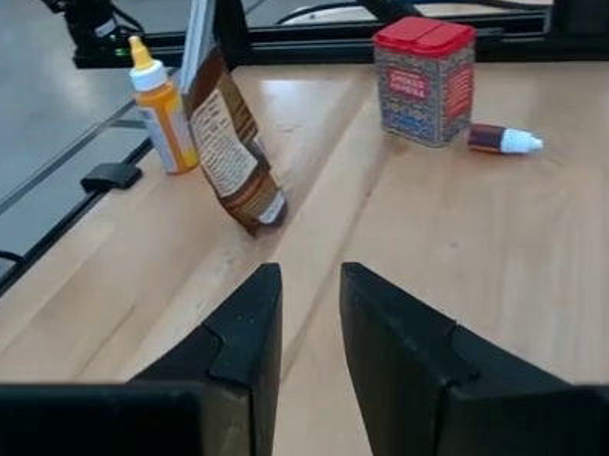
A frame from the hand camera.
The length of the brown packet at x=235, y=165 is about 11 cm.
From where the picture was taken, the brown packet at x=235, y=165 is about 32 cm away.
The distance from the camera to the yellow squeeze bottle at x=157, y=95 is 40 cm.
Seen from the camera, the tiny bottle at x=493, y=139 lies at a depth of 35 cm.
